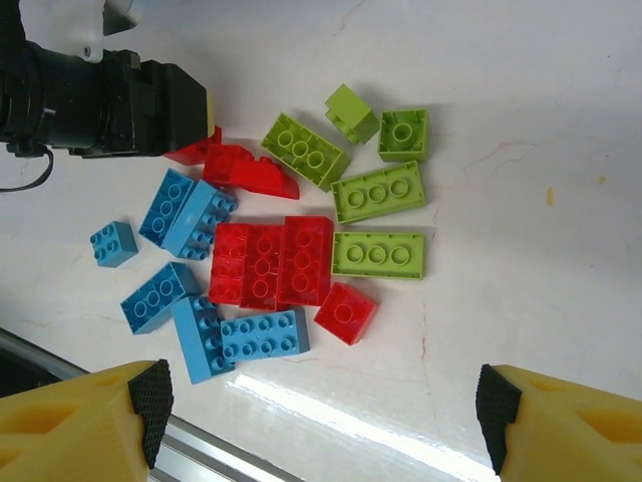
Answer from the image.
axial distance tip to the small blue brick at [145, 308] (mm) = 198
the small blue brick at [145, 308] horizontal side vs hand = left
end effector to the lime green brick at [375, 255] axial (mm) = 175
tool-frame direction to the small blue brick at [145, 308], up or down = down
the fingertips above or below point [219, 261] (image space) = below
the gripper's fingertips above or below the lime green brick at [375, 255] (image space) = below
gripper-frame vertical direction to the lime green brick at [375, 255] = down
